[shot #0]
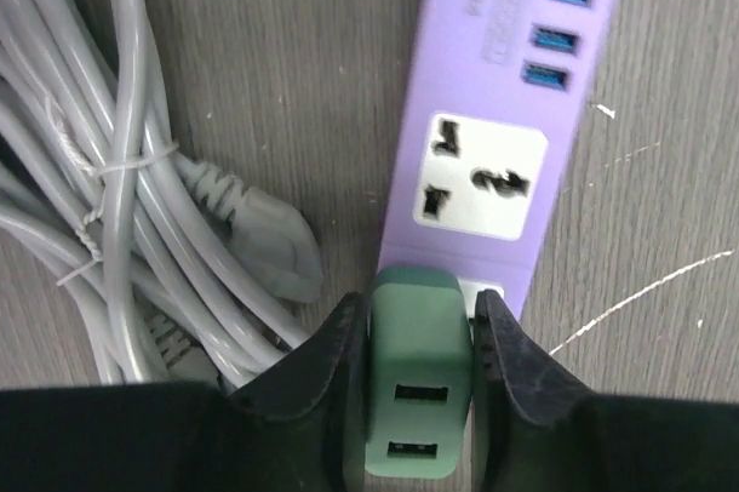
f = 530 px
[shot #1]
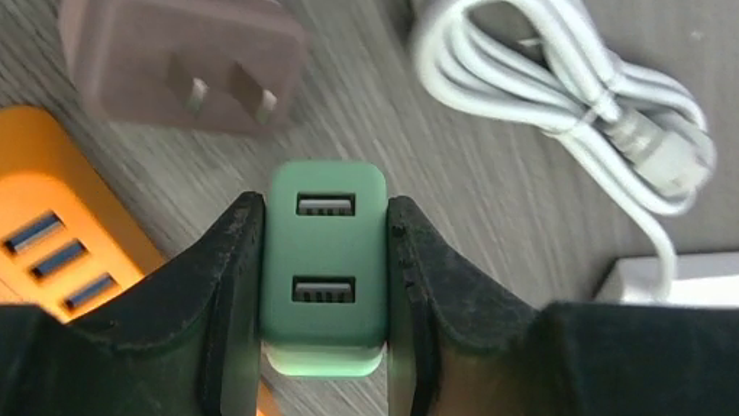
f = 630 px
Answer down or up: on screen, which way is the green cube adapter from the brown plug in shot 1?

down

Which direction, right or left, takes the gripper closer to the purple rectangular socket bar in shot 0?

right

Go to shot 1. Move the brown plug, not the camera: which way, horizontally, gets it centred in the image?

right

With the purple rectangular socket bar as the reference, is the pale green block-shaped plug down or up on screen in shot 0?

down

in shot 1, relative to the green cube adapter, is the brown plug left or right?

left

